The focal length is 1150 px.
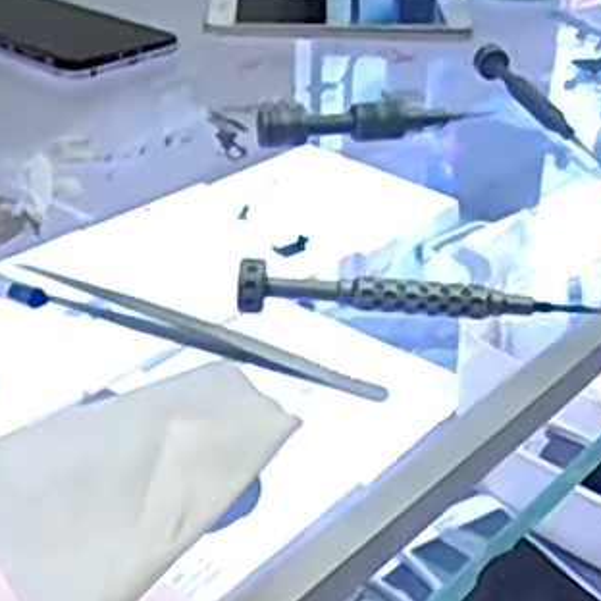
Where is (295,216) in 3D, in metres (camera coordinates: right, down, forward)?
(-0.004, -0.075, 1.017)

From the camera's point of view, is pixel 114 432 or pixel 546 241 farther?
pixel 546 241

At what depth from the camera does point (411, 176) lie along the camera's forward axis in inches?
40.17

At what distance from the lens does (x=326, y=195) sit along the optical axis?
3.292 ft

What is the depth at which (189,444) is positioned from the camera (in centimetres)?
32.5

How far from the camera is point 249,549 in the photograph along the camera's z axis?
2.021 feet

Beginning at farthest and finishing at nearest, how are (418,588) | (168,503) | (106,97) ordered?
(418,588)
(106,97)
(168,503)

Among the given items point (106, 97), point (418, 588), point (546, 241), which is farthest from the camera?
point (546, 241)

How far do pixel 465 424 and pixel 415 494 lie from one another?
0.045m

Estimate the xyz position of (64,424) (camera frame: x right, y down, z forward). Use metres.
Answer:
(-0.065, 0.034, 0.332)

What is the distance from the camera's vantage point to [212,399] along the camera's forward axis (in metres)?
0.344

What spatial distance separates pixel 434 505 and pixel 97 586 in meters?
0.092

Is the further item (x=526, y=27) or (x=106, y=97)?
(x=526, y=27)

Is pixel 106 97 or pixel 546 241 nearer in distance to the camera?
pixel 106 97

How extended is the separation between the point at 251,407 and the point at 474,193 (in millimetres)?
688

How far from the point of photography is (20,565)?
285 millimetres

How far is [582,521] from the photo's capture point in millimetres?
656

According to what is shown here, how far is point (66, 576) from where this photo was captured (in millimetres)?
280

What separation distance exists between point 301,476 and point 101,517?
396 millimetres

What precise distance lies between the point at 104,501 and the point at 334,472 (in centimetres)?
40.0

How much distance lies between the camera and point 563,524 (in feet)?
2.187

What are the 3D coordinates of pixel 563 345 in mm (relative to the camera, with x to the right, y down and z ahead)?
(89, 15, 387)

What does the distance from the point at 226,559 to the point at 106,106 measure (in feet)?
0.775
